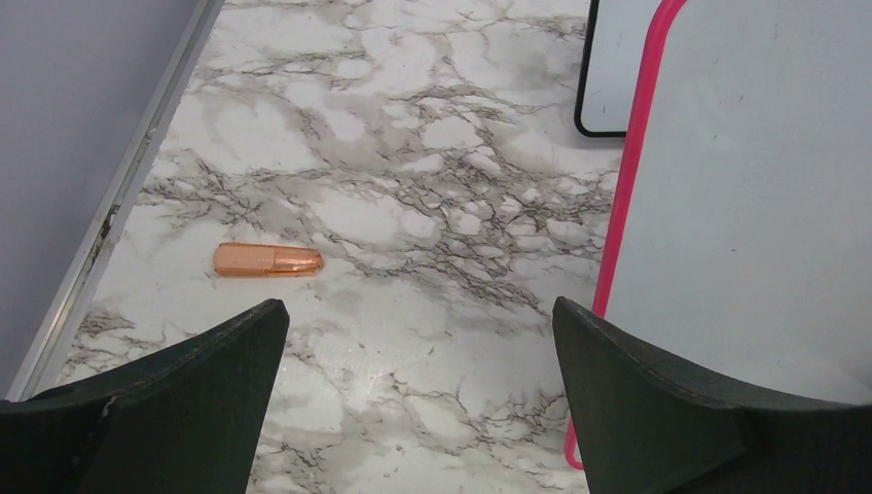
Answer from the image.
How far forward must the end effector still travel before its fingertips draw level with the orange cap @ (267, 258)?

About 5.8 inches.

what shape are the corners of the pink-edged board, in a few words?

rounded

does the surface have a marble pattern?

Yes, it's white with grey marble-like veins.

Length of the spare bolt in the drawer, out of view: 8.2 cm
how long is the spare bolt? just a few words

8.2 cm

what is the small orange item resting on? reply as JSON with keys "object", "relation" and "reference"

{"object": "small orange item", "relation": "on", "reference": "marble-patterned surface"}

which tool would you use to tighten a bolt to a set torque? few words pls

a torque wrench

